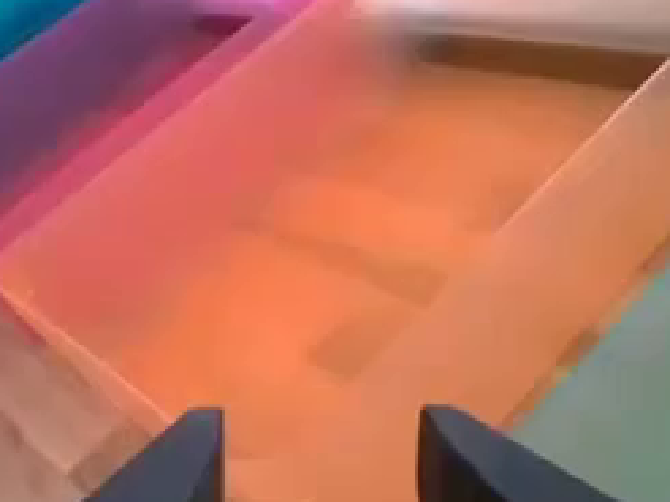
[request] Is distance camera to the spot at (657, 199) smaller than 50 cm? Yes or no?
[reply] yes
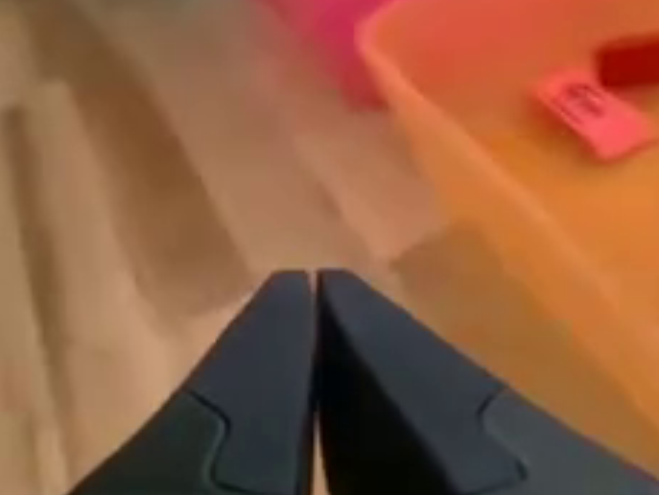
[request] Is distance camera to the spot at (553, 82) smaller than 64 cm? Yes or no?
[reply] yes
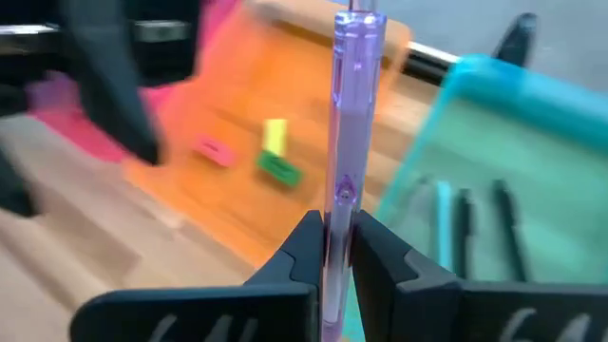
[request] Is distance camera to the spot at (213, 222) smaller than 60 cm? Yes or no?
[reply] yes
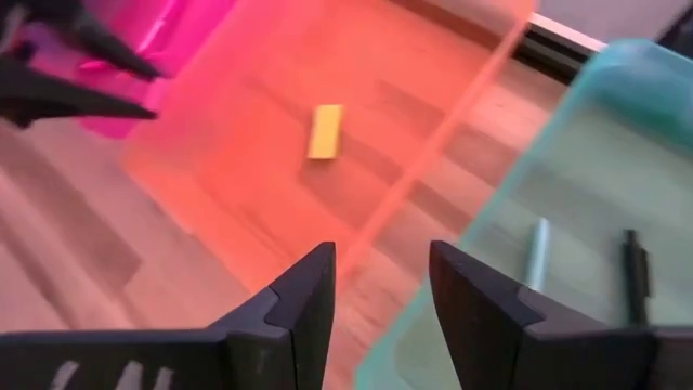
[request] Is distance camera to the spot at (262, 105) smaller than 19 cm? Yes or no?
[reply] no
